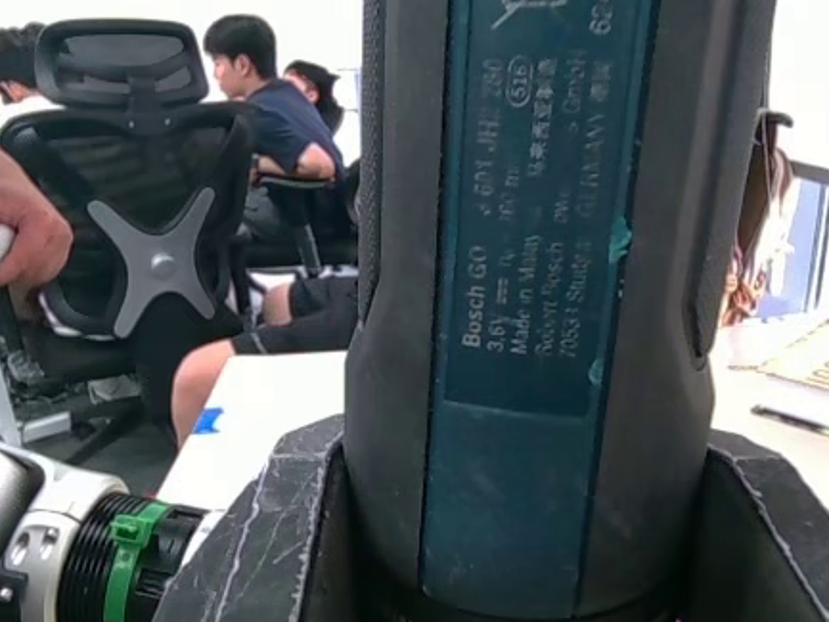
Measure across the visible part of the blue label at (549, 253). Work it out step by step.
Actual size ≈ 1.4 cm
Edges: (444, 245), (620, 259)
Apparent size = √((620 - 444)² + (259 - 245)²) = 177 px
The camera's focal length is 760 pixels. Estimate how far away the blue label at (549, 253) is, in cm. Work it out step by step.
Distance = focal length × actual size / apparent size = 760 × 1.4 / 177 = 6.0 cm
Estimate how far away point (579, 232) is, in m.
0.06
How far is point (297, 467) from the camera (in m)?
0.07
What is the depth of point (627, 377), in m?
0.06
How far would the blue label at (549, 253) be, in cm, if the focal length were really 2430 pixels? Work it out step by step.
Distance = focal length × actual size / apparent size = 2430 × 1.4 / 177 = 19.2 cm
